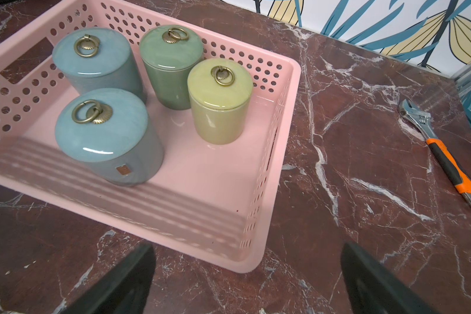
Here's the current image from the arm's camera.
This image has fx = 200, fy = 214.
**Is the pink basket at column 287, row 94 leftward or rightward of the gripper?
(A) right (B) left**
(A) right

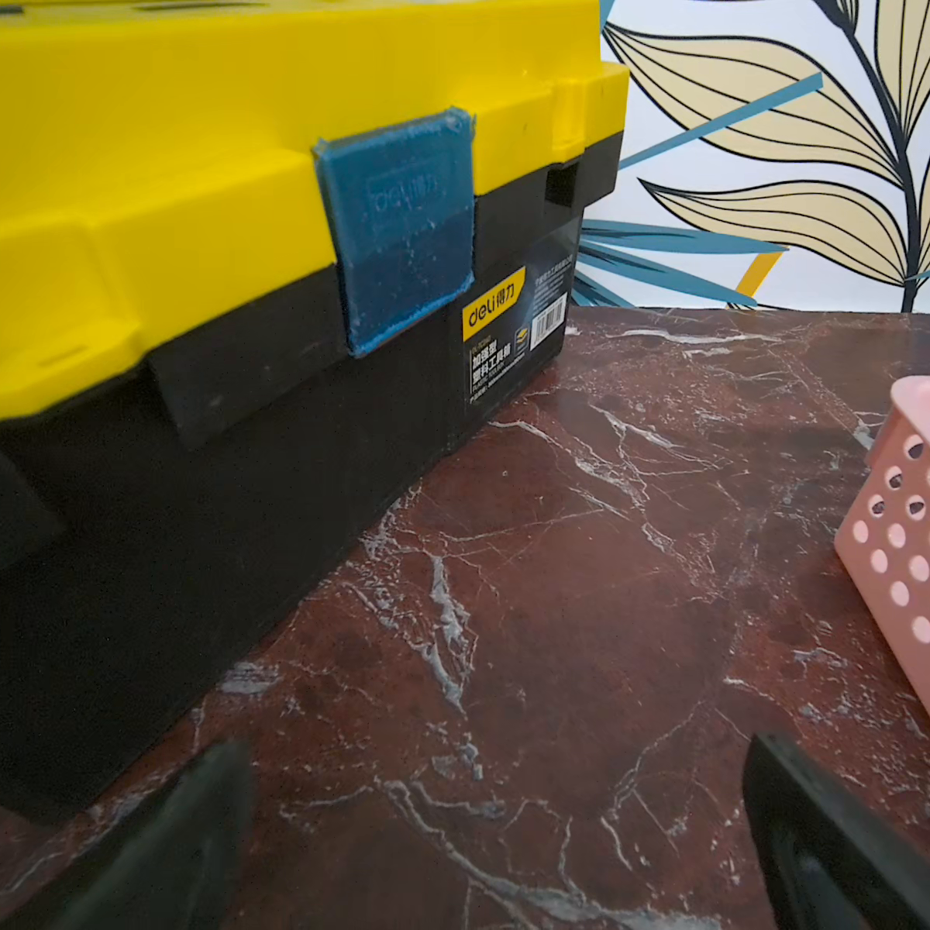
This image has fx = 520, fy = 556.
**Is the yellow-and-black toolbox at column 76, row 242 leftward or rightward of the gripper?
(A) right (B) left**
(B) left

